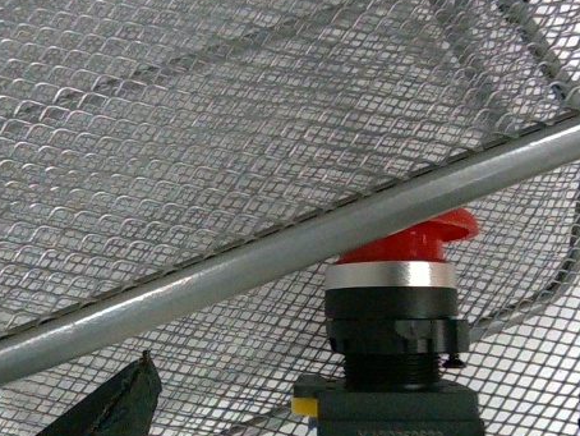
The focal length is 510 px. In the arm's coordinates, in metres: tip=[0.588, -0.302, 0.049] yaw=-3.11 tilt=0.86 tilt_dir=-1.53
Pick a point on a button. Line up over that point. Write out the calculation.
Button: at (397, 366)
Where the gripper would land: (359, 364)
Gap right in the picture ≈ 0.008 m
Gap up in the picture ≈ 0.000 m
Picture right, in the arm's axes = (cos(yaw), sin(yaw)) = (cos(-3.11), sin(-3.11)) = (-1.000, -0.032)
Picture up, in the arm's axes = (-sin(yaw), cos(yaw)) = (0.032, -1.000)
Move = gap right × picture right + gap up × picture up = 0.008 × (-1.000, -0.032) + 0.000 × (0.032, -1.000) = (-0.008, 0.000) m
New position = tip + move = (0.588, -0.302) + (-0.008, 0.000) = (0.580, -0.302) m
Length of the move = √((-0.008)² + 0.000²) = 0.008 m
Lined up before moving (within 0.02 m)? 0.008 < 0.02, so yes
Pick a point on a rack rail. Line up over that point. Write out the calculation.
Rack rail: at (290, 251)
Where the gripper would land: (359, 364)
Gap right in the picture ≈ -0.014 m
Gap up in the picture ≈ 0.021 m
Picture right, in the arm's axes = (cos(yaw), sin(yaw)) = (cos(-3.11), sin(-3.11)) = (-1.000, -0.032)
Picture up, in the arm's axes = (-sin(yaw), cos(yaw)) = (0.032, -1.000)
Move = gap right × picture right + gap up × picture up = -0.014 × (-1.000, -0.032) + 0.021 × (0.032, -1.000) = (0.015, -0.021) m
New position = tip + move = (0.588, -0.302) + (0.015, -0.021) = (0.603, -0.323) m
Length of the move = √(0.015² + (-0.021)²) = 0.026 m
Lined up before moving (within 0.02 m)? 0.026 ≥ 0.02, so no
